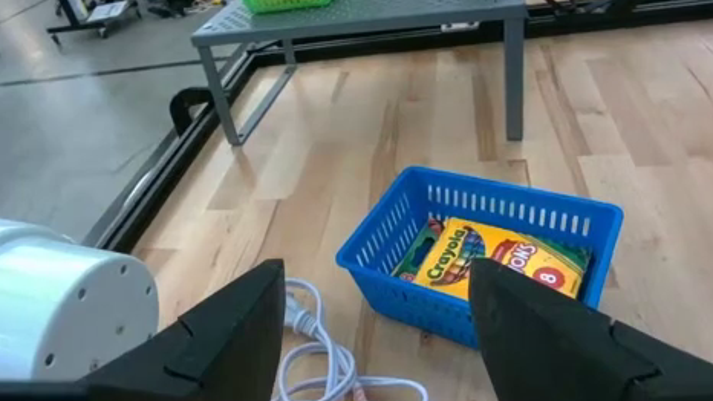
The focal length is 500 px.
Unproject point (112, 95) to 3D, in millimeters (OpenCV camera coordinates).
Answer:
(-1595, -683, 3137)

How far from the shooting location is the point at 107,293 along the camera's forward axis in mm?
232

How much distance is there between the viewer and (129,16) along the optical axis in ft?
14.818

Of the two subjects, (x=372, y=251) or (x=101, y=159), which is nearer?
(x=372, y=251)

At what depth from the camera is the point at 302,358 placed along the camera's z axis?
333 millimetres

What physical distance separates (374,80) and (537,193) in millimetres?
363

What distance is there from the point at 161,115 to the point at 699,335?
2.868 metres

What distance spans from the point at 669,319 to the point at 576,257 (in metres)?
0.067

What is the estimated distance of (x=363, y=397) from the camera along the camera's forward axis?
0.293 metres

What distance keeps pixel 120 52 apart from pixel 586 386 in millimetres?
4335

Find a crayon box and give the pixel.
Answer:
[491,254]

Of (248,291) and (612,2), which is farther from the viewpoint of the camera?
(612,2)

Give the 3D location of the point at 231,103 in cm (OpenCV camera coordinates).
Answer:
(-17.1, -13.3, 66.7)

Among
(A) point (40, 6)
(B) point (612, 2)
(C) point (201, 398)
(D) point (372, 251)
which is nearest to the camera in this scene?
(C) point (201, 398)

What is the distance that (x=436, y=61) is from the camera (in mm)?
668

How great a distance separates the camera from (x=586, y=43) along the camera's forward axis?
0.631m

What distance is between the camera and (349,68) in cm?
70.0

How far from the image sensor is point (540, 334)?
79 mm
